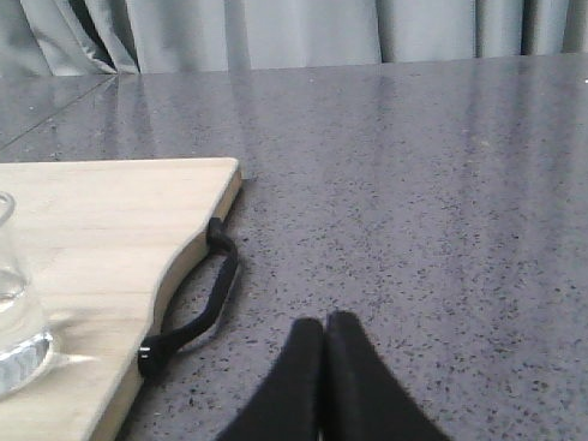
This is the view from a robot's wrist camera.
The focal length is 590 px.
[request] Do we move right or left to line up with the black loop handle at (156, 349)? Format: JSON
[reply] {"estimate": "left"}
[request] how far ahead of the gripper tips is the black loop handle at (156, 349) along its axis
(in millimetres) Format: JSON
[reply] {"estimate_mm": 94}
